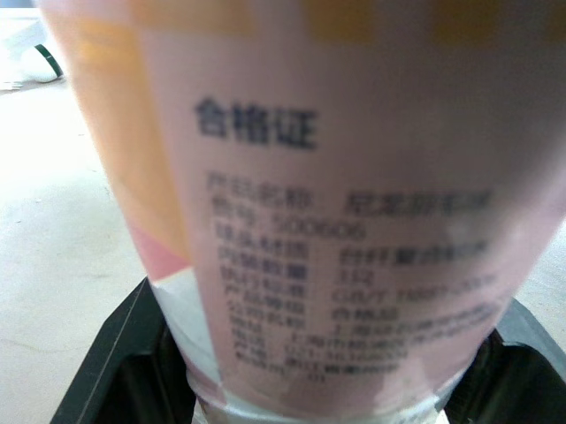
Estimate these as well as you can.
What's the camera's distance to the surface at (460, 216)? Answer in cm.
4.7 cm, roughly.

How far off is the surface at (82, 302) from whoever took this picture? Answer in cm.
Looks like 11.4 cm.

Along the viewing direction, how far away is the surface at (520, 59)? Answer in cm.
Approximately 3.9 cm.

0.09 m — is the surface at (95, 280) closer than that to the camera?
No

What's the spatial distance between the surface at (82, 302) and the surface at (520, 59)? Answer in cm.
I'd say 13.0 cm.

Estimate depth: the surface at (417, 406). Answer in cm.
Depth: 6.3 cm.

